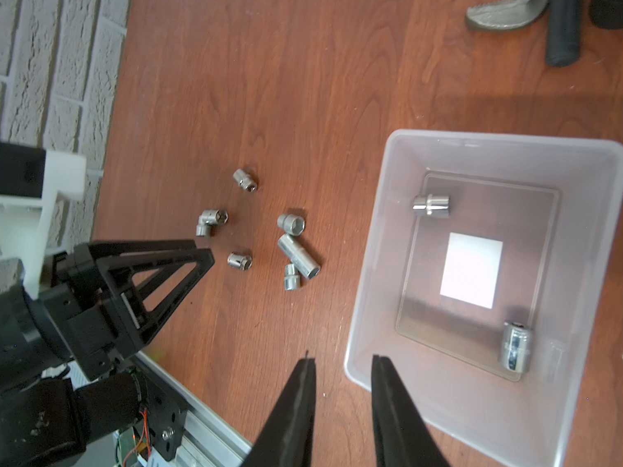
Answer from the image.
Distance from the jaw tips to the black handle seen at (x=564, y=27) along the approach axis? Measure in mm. 152
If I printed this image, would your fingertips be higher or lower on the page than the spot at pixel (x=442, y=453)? higher
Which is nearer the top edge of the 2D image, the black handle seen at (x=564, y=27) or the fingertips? the black handle seen at (x=564, y=27)
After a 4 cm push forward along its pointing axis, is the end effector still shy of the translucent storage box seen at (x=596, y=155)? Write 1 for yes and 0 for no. 1
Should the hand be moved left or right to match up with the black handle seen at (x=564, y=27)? right
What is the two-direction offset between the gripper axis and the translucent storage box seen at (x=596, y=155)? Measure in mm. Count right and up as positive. (114, 55)
